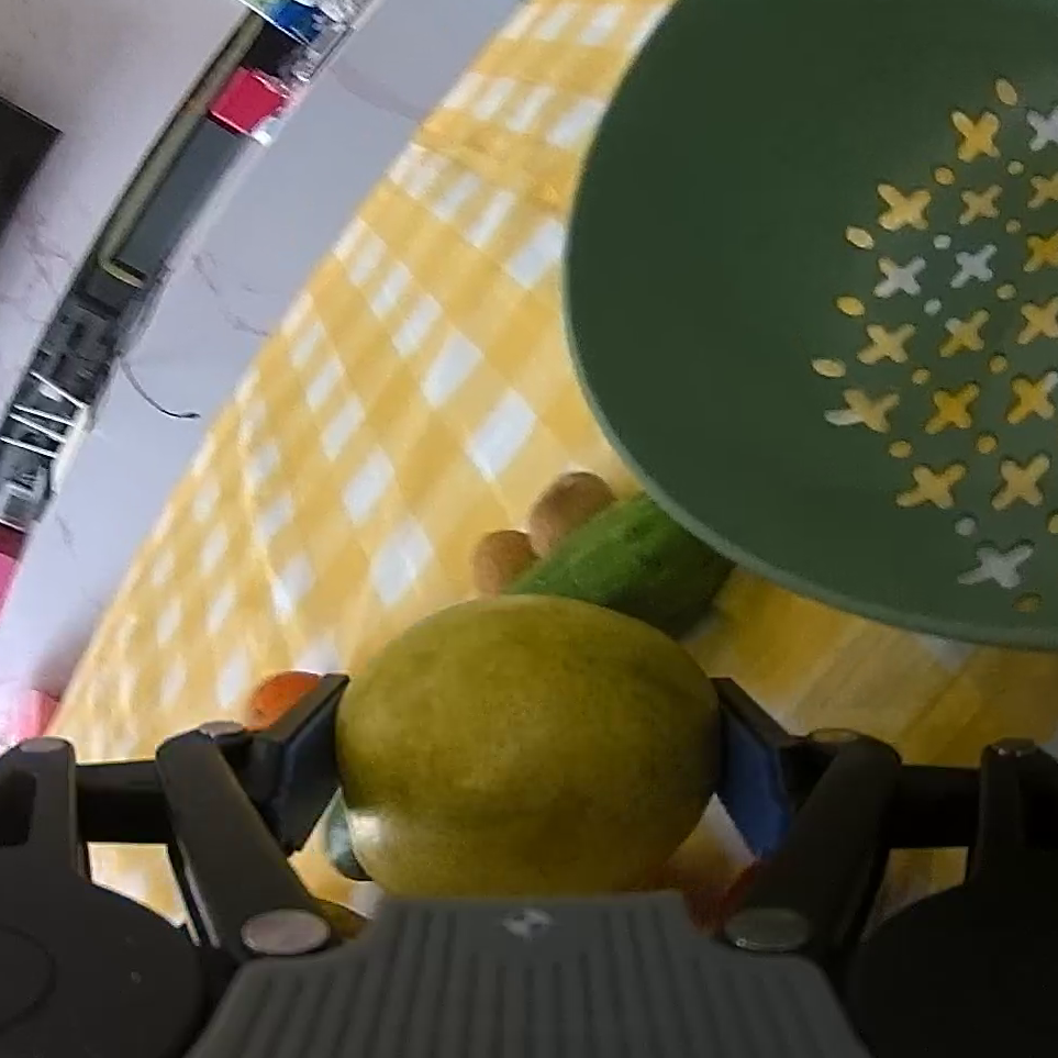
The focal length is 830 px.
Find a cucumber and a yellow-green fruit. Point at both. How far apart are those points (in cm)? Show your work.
Cucumber: pixel (630, 559), depth: about 18.7 cm
Yellow-green fruit: pixel (520, 744), depth: about 10.4 cm
Difference across the image: about 3.0 cm
Depth difference = 18.7 - 10.4 = 8.3 cm
Distance = sqrt(difference across the image^2 + depth difference^2) = sqrt(3.0^2 + 8.3^2) = 8.8 cm
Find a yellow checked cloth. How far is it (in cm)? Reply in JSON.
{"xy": [410, 407], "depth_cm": 35.2}
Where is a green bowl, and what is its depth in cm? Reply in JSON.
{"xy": [990, 253], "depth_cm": 17.6}
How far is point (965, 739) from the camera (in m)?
0.14
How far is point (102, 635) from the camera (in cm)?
58.2
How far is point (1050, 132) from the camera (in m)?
0.17
